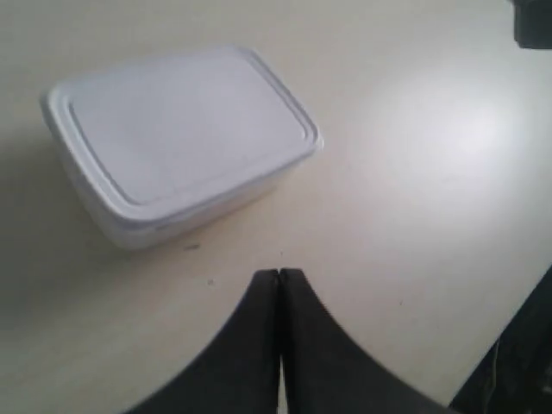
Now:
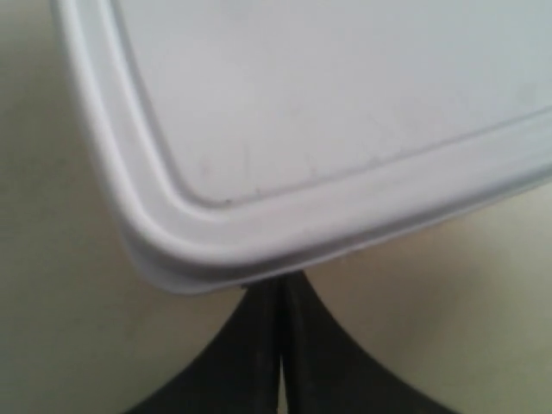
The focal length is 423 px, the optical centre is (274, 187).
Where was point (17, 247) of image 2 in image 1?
[21, 221]
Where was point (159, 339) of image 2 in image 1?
[105, 247]
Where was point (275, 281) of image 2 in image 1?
on the gripper
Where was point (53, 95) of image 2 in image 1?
[18, 150]
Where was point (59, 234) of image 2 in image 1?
[42, 212]
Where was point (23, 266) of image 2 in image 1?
[27, 229]
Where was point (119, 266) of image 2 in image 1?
[76, 221]
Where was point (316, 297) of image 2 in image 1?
on the gripper
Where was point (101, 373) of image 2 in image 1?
[80, 265]
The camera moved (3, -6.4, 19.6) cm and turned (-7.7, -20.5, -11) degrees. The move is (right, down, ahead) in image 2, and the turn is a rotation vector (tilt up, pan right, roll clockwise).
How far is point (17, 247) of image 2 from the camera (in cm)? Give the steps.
Match in image 1: (21, 221)
Lens distortion: small
Without the rotation = (21, 221) rotated by (7.7, 20.5, 11) degrees = (199, 134)
Parallax in x = 199 - 17 = 182 px
Pixels from centre = 199 - 274 = -75 px
Depth = (focal length * move right - pixels from centre * move ahead) / parallax = (423 * 3 - (-75) * 19.6) / 182 = (1269 - (-1470)) / 182 = 2739 / 182 = 15.0 cm
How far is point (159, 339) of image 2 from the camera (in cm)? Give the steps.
Match in image 1: (105, 247)
Lens distortion: small
Without the rotation = (105, 247) rotated by (7.7, 20.5, 11) degrees = (262, 170)
Parallax in y = 170 - 339 = -169 px
Pixels from centre = 170 - 187 = -17 px
Depth = (focal length * move down - pixels from centre * move ahead) / parallax = (423 * (-6.4) - (-17) * 19.6) / (-169) = (-2707.2 - (-333.2)) / (-169) = -2374 / (-169) = 14.0 cm
